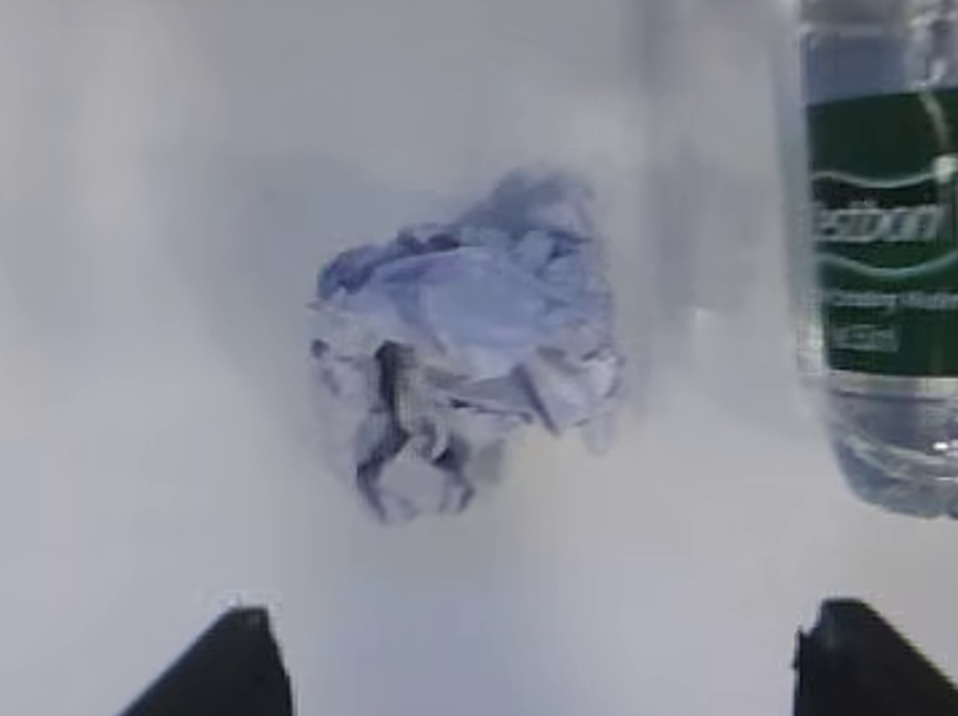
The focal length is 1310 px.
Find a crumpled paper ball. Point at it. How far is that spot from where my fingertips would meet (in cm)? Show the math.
Where the fingertips would meet: pixel (534, 644), depth ~ 12.1 cm
Crumpled paper ball: pixel (465, 339), depth ~ 23.7 cm
Ahead = object depth - fingertip depth = 23.7 - 12.1 = 11.6 cm
Right of the fingertips ~ -1.3 cm
Down from the fingertips ~ -3.1 cm
Distance = sqrt(ahead**2 + right**2 + down**2) = sqrt(11.6**2 + (-1.3)**2 + (-3.1)**2) = 12.1 cm
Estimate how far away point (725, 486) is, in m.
0.309
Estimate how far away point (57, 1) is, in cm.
30.3
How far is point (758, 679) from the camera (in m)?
0.315
